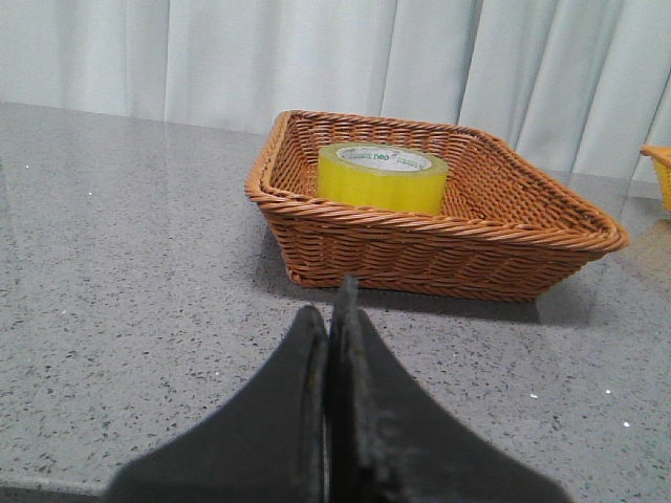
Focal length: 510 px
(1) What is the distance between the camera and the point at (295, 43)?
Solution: ~73.1 cm
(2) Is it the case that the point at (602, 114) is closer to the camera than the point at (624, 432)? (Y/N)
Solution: N
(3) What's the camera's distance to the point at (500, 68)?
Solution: ~72.9 cm
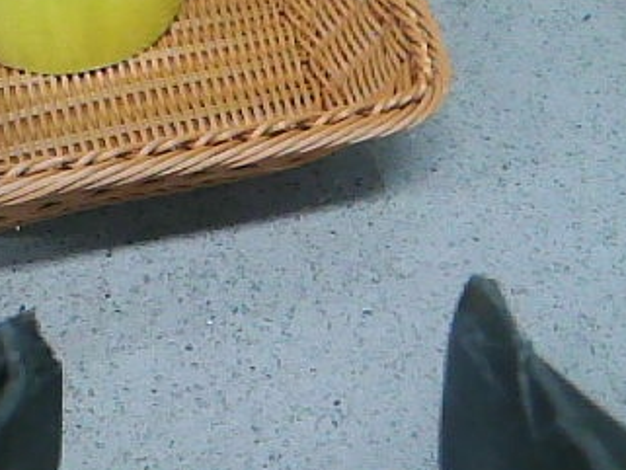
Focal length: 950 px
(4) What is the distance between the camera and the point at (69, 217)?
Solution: ~40.1 cm
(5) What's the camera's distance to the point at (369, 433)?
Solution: ~35.9 cm
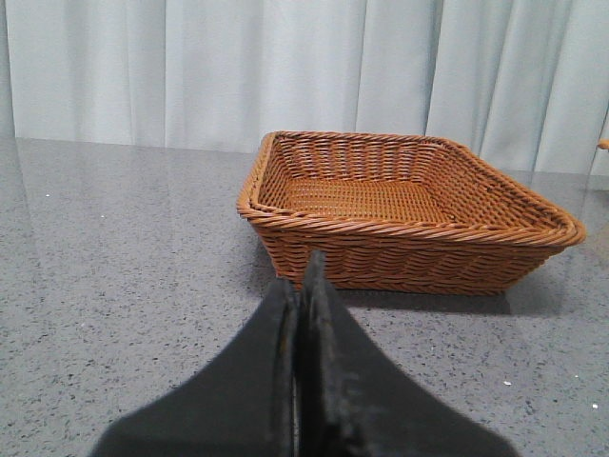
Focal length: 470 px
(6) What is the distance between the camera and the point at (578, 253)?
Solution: ~44.9 cm
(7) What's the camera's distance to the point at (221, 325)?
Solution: ~29.9 cm
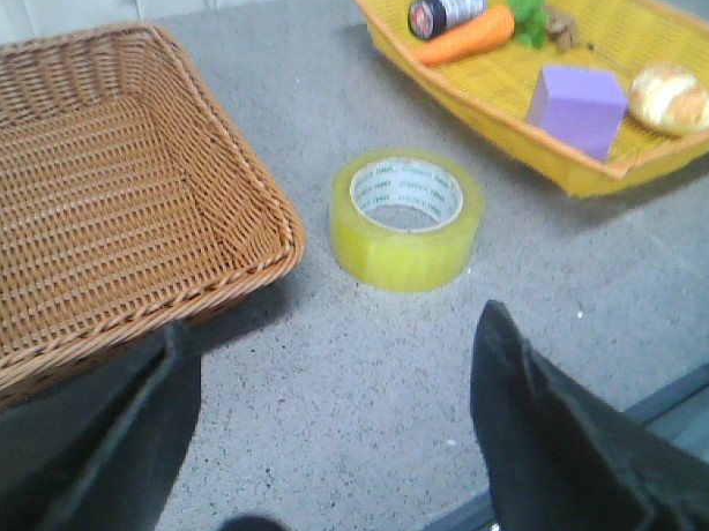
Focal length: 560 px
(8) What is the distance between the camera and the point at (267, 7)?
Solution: ~70.1 cm
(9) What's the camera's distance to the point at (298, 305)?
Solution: ~39.5 cm
